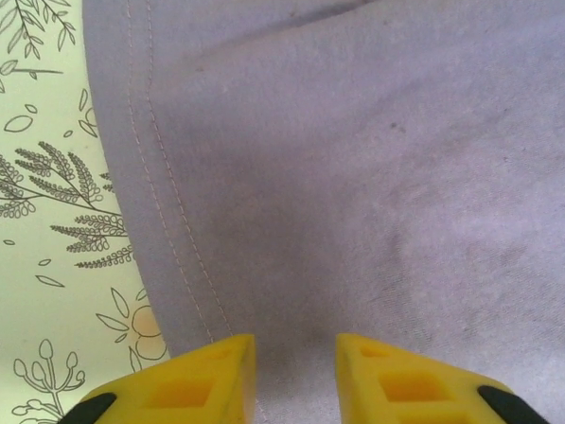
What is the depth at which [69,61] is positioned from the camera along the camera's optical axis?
0.119 meters

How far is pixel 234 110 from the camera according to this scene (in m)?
0.119

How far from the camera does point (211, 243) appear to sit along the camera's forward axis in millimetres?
117

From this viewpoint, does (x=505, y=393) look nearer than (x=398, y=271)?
Yes

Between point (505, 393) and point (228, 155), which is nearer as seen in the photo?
point (505, 393)

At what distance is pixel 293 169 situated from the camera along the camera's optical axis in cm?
11.9

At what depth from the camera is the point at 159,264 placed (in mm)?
117

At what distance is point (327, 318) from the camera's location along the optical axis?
118mm

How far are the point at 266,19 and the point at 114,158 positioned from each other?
6.7 cm

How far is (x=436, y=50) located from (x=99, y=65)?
0.365 feet

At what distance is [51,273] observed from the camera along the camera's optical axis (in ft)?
0.381

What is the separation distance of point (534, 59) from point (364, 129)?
0.065 meters

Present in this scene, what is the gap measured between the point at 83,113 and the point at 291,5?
76 mm

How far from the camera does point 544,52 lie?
0.409ft

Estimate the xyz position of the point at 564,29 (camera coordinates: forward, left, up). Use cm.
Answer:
(12.5, -9.8, 6.3)

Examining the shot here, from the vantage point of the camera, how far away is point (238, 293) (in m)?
0.117

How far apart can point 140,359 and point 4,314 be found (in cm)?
4.4

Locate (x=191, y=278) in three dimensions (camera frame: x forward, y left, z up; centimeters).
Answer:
(11.7, 2.9, -2.1)

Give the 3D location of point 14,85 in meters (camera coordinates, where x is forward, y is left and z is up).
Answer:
(0.118, 0.085, 0.040)

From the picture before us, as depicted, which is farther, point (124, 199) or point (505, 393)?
point (124, 199)

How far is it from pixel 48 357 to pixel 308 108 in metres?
0.114
